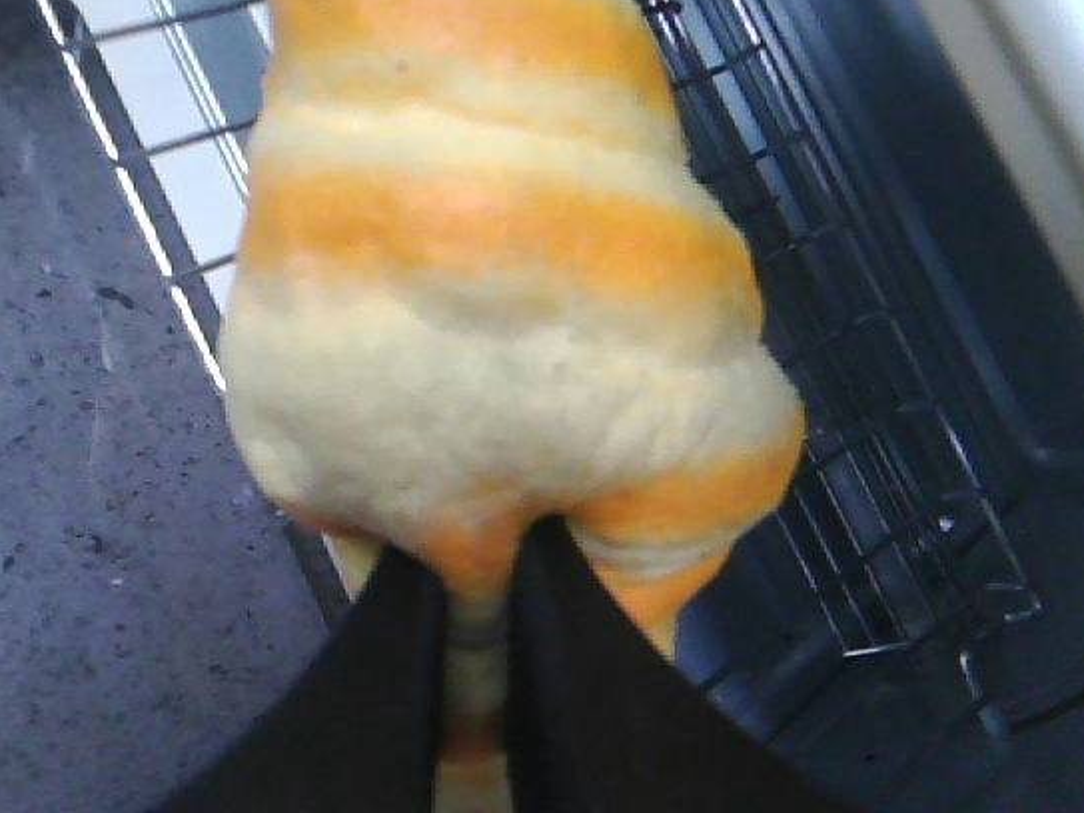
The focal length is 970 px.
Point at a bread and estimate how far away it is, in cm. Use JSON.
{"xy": [496, 314], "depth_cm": 10.4}
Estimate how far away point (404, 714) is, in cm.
7.2
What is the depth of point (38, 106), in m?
0.246
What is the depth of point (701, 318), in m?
0.113
